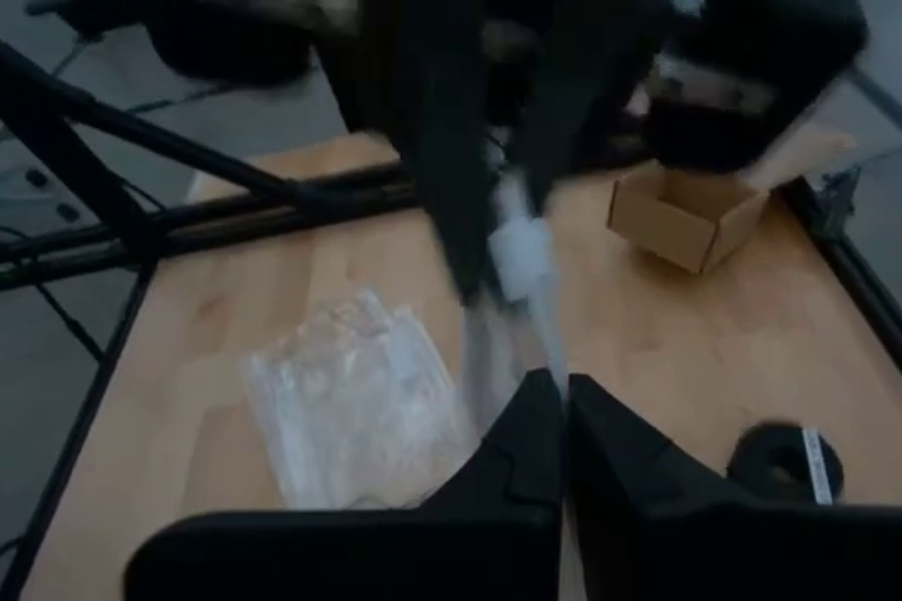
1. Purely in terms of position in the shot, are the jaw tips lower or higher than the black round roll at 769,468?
Higher
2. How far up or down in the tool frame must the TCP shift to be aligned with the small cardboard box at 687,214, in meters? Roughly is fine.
0.04 down
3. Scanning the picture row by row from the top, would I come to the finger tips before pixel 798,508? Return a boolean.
True
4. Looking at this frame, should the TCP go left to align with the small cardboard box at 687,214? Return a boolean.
False
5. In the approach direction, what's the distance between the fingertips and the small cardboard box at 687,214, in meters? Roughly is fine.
0.36
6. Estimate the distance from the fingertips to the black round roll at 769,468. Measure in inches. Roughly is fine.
13
